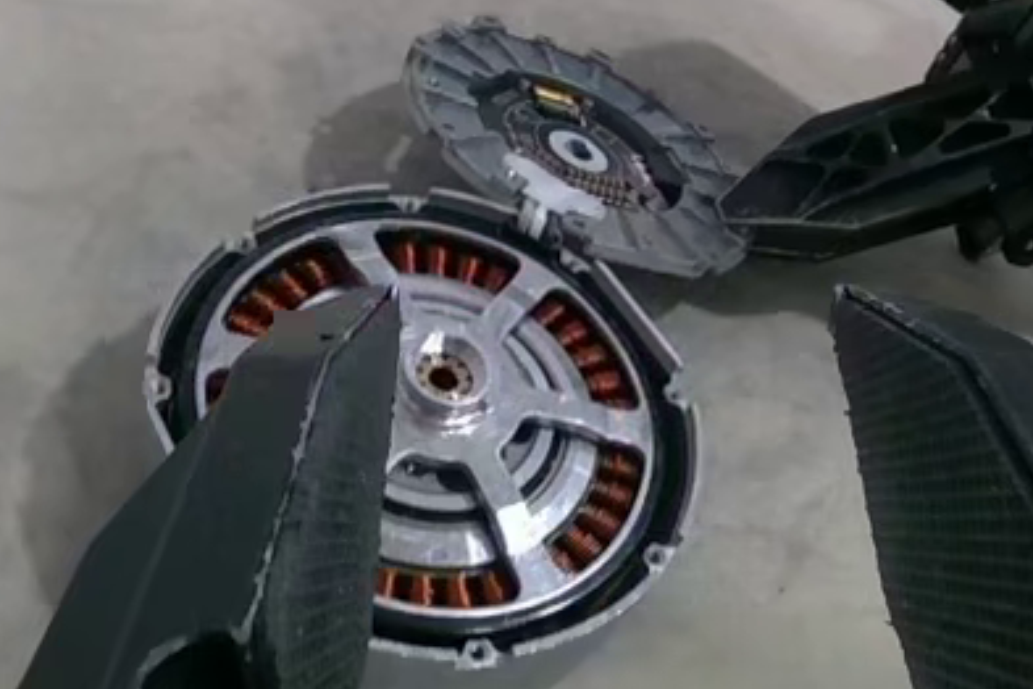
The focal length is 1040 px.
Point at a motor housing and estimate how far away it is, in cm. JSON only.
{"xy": [424, 448], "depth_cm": 14.5}
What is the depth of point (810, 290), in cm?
21.4
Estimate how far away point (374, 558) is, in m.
0.100
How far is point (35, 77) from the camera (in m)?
0.194
